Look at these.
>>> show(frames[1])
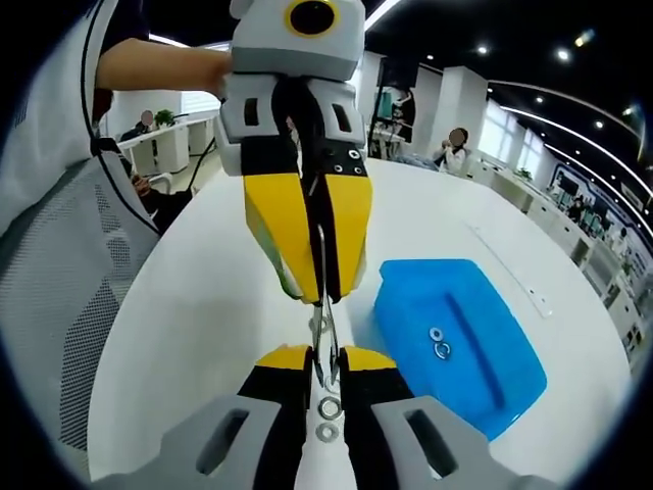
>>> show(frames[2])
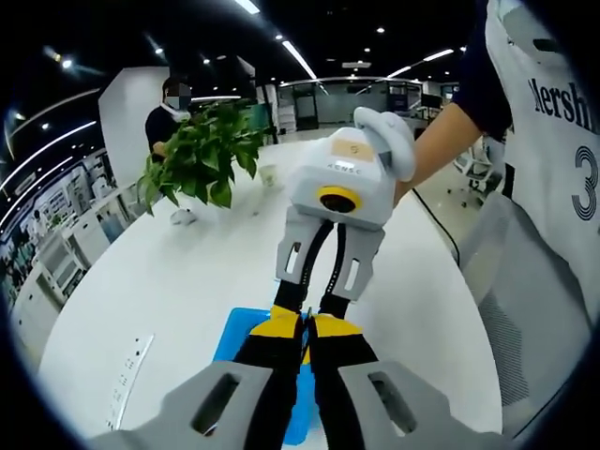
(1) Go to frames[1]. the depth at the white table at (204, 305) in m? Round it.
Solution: The camera is 0.18 metres from the white table at (204, 305).
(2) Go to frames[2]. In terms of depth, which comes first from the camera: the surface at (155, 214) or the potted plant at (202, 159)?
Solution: The potted plant at (202, 159).
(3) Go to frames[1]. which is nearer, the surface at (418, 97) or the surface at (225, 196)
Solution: I'd say the surface at (225, 196).
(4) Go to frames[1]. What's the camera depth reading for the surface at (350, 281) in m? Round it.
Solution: Roughly 0.07 metres from the viewpoint.
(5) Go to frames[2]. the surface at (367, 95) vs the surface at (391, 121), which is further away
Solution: The surface at (367, 95) is deeper.
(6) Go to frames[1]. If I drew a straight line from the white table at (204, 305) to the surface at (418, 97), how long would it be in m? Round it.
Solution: I get 5.09 metres.
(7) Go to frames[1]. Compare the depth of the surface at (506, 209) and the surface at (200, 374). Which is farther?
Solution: The surface at (506, 209).
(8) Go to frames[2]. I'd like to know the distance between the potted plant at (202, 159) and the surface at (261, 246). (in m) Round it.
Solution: It comes to 0.24 metres.
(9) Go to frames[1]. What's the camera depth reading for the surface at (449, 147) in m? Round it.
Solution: Approximately 1.87 metres.
